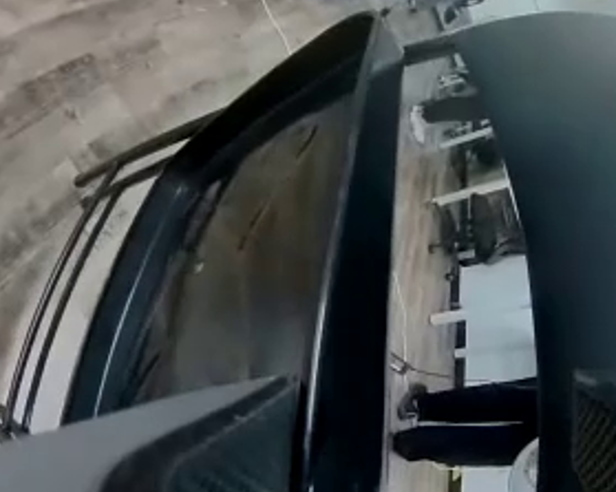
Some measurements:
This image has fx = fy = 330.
Camera distance of pixel (327, 20)? Roughly is fine. Say it as you would aloud. one hundred seventy-nine centimetres
I need to know which is nearer the camera, pixel (217, 18) or pixel (469, 298). pixel (217, 18)
Is the camera closer to pixel (420, 466) than to pixel (495, 190)? yes
